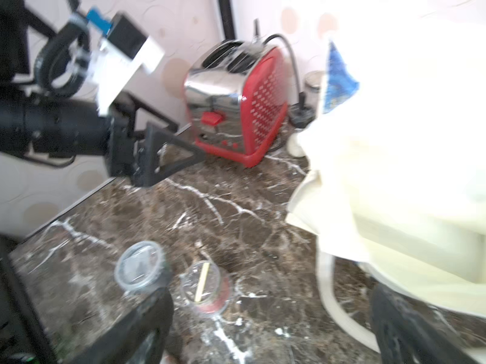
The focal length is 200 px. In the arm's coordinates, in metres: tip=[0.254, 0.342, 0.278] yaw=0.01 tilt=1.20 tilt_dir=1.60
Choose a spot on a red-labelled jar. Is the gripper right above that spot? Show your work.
Red-labelled jar: pixel (206, 290)
Spot straight below the gripper: (279, 352)
Error right in the image ≈ -0.101 m
Error up in the image ≈ 0.060 m
Image right, in the arm's axes = (cos(yaw), sin(yaw)) = (cos(0.01), sin(0.01)) = (1.000, 0.010)
Image up, in the arm's axes = (-sin(yaw), cos(yaw)) = (-0.010, 1.000)
Move = error right × image right + error up × image up = -0.101 × (1.000, 0.010) + 0.060 × (-0.010, 1.000) = (-0.102, 0.059) m
Goal = tip + move = (0.254, 0.342) + (-0.102, 0.059) = (0.152, 0.401) m
Length of the move = √((-0.102)² + 0.059²) = 0.118 m
Lined up (within 0.02 m)? 0.118 ≥ 0.02, so no
